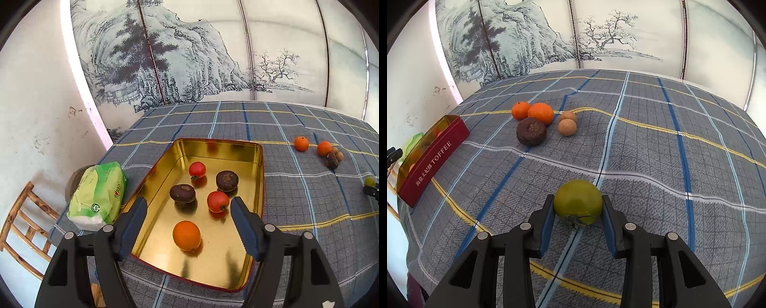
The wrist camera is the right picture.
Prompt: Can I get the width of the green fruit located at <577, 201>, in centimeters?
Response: roughly 3.8 cm

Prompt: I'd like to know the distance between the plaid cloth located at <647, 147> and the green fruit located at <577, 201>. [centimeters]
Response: Just about 12.4 cm.

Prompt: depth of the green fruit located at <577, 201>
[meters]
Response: 0.100 m.

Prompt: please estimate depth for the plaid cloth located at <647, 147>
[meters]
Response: Looks like 0.171 m.

